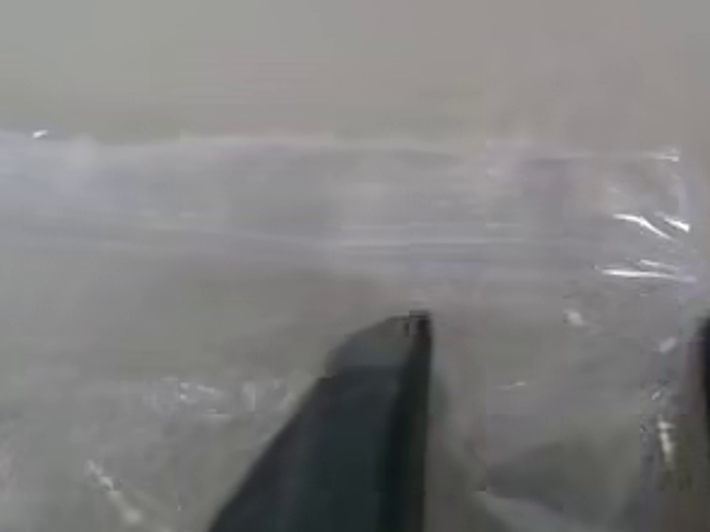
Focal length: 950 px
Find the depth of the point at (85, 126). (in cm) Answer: ~11.8cm
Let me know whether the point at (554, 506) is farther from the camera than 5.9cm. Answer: Yes
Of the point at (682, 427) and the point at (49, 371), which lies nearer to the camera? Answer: The point at (682, 427)
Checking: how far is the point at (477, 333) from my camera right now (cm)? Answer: ~10.7cm
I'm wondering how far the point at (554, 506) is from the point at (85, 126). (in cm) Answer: ~7.0cm
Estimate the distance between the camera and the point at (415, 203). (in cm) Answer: ~11.8cm
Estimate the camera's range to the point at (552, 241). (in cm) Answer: ~10.9cm
